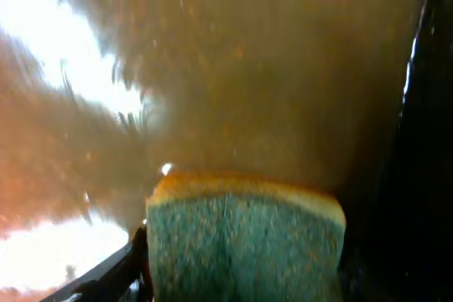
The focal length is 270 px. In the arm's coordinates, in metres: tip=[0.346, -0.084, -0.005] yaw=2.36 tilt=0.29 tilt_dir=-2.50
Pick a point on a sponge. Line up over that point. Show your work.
Sponge: at (247, 243)
Where the gripper would land: (245, 248)
Error right in the picture ≈ -0.001 m
Error up in the picture ≈ 0.008 m
Picture right, in the arm's axes = (cos(yaw), sin(yaw)) = (cos(2.36), sin(2.36)) = (-0.710, 0.704)
Picture up, in the arm's axes = (-sin(yaw), cos(yaw)) = (-0.704, -0.710)
Move = error right × picture right + error up × picture up = -0.001 × (-0.710, 0.704) + 0.008 × (-0.704, -0.710) = (-0.005, -0.006) m
Goal = tip + move = (0.346, -0.084) + (-0.005, -0.006) = (0.341, -0.090) m
Distance to move = √((-0.005)² + (-0.006)²) = 0.008 m
Lined up before moving (within 0.02 m)? 0.008 < 0.02, so yes
